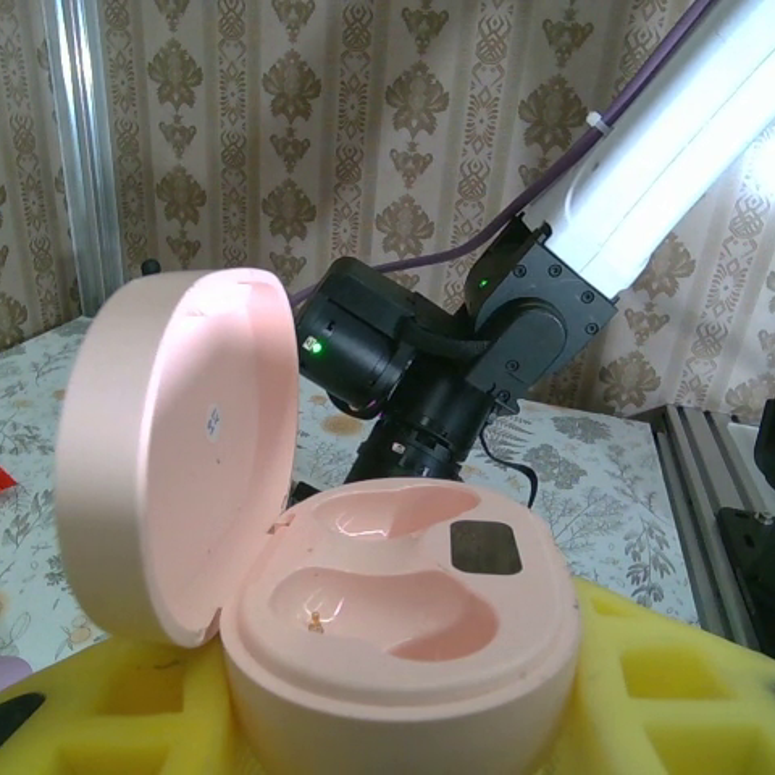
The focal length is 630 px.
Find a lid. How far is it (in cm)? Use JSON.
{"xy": [176, 435], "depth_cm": 6.6}
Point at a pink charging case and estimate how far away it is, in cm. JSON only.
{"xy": [396, 622], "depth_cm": 6.9}
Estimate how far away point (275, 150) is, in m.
0.71
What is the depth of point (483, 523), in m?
0.08
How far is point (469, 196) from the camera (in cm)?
68.4
